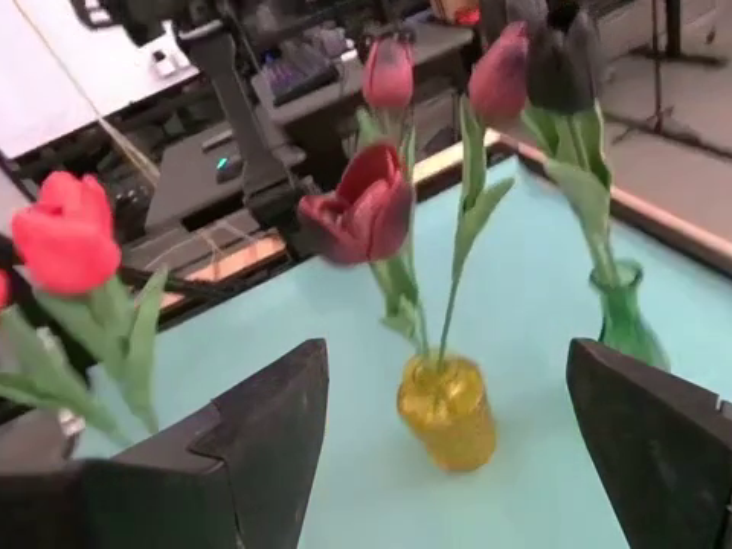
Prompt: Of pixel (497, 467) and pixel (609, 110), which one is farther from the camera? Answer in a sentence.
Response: Pixel (609, 110) sits farther back.

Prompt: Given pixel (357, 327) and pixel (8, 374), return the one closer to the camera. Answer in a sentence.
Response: Pixel (8, 374) is in front.

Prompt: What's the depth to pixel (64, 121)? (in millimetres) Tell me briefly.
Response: Around 2976 mm.

